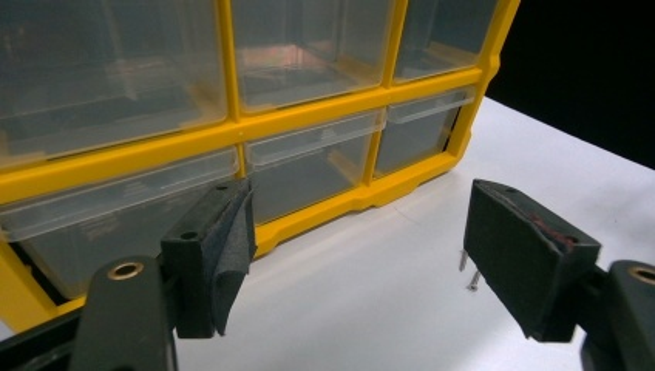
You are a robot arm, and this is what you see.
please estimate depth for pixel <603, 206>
approximately 367 mm
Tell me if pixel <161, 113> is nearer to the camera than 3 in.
nope
